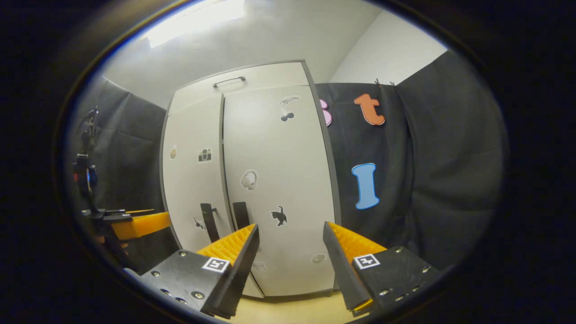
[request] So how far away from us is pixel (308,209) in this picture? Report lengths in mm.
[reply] 325
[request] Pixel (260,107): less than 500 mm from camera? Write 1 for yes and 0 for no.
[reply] 1
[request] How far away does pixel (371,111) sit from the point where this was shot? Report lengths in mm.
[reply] 729
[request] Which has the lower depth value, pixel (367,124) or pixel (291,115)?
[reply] pixel (291,115)
